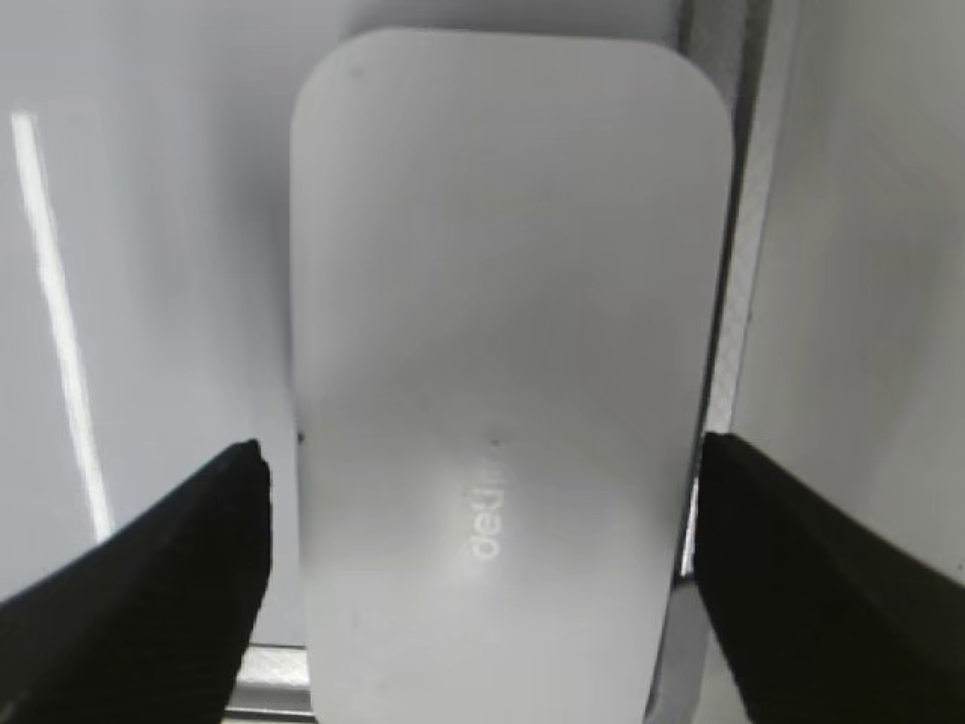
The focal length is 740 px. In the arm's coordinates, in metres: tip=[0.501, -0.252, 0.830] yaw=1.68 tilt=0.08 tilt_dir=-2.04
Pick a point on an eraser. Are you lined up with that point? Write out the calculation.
Eraser: at (505, 347)
Going straight down, the gripper lands at: (478, 489)
Error right in the picture ≈ 0.004 m
Error up in the picture ≈ 0.025 m
Picture right, in the arm's axes = (cos(yaw), sin(yaw)) = (cos(1.68), sin(1.68)) = (-0.109, 0.994)
Picture up, in the arm's axes = (-sin(yaw), cos(yaw)) = (-0.994, -0.109)
Move = error right × picture right + error up × picture up = 0.004 × (-0.109, 0.994) + 0.025 × (-0.994, -0.109) = (-0.025, 0.001) m
Target = tip + move = (0.501, -0.252) + (-0.025, 0.001) = (0.476, -0.251) m
Distance to move = √((-0.025)² + 0.001²) = 0.025 m
Lined up (within 0.02 m)? 0.025 ≥ 0.02, so no
